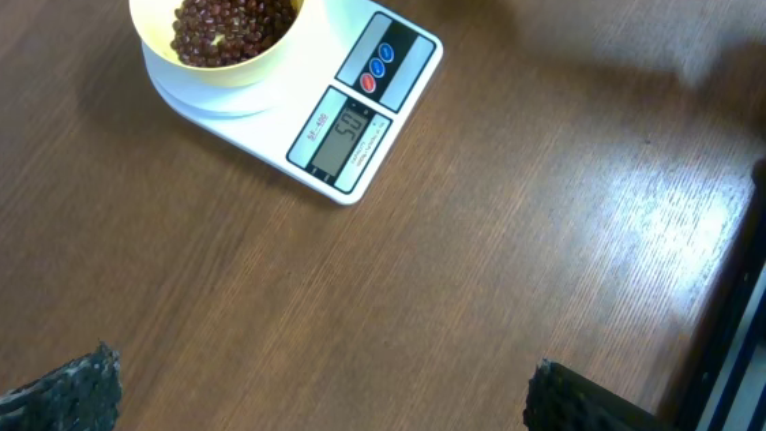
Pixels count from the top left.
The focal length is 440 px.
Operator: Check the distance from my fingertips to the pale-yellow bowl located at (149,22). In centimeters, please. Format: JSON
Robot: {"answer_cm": 29.4}
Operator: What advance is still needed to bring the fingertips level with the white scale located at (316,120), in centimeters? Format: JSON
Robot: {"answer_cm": 26.1}
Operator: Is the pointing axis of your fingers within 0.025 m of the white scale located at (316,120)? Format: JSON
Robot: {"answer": true}
